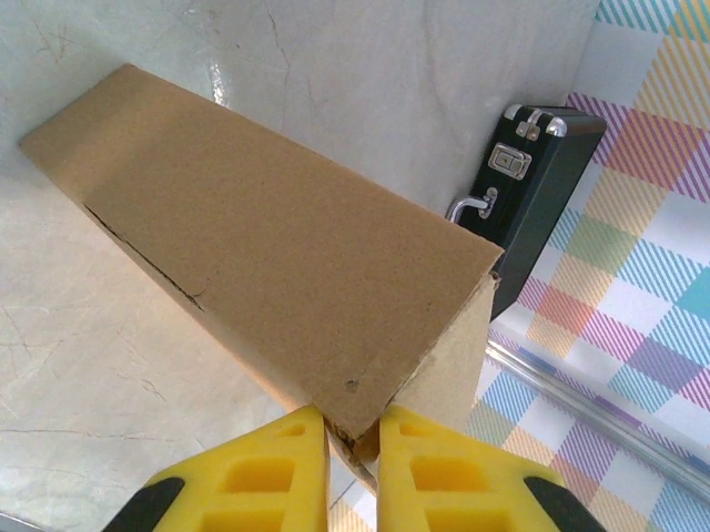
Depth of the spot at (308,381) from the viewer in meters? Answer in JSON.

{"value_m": 0.08}

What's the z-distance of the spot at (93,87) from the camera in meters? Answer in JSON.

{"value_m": 0.16}

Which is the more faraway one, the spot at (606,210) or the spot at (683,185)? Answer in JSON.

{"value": "spot at (606,210)"}

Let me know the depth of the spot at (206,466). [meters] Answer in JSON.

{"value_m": 0.07}

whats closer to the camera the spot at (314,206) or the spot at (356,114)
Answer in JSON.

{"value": "spot at (314,206)"}

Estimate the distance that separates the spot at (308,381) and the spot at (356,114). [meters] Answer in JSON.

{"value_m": 0.23}

